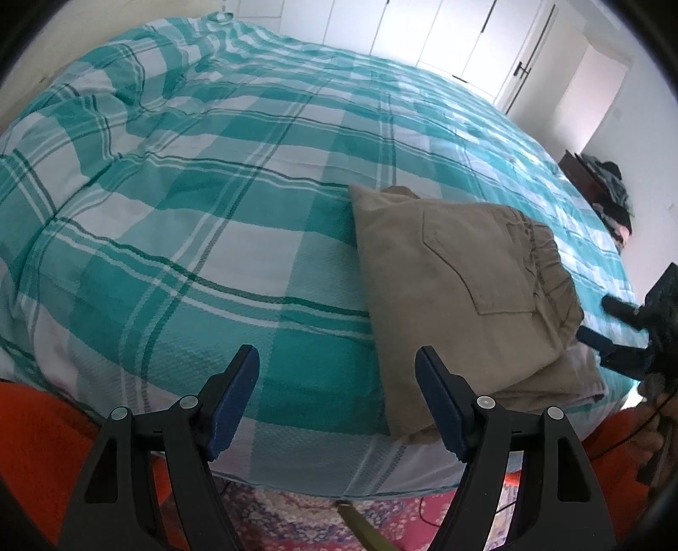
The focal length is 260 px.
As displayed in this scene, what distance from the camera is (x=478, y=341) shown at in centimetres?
16.5

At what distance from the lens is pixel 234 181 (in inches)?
10.75

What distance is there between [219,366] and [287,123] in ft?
1.268

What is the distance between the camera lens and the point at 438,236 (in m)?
0.215

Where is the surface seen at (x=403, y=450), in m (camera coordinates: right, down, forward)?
(0.045, 0.115, 0.146)

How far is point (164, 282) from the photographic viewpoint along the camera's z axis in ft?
0.568

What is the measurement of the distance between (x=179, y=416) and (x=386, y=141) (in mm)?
461

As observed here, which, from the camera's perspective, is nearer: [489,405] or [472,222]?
[489,405]

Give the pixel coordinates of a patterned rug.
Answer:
[305, 517]

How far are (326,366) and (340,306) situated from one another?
54mm

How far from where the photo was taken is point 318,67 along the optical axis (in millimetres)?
683

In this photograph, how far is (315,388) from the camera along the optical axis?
15.3 centimetres

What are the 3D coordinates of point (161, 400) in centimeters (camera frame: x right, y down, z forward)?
(-11.3, 7.7, 12.8)

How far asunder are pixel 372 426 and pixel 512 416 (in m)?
0.099

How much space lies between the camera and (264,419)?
13.7cm

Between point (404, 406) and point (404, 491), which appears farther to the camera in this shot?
point (404, 491)

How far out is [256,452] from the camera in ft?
0.445
